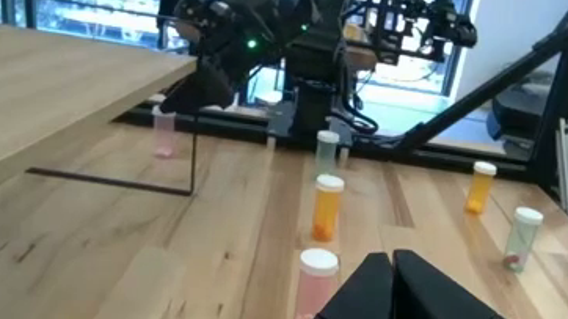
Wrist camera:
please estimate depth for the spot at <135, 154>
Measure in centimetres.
65.3
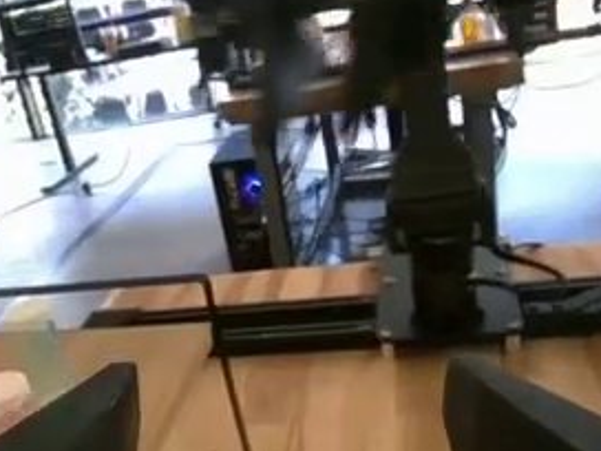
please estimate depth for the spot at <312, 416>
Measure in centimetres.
59.3
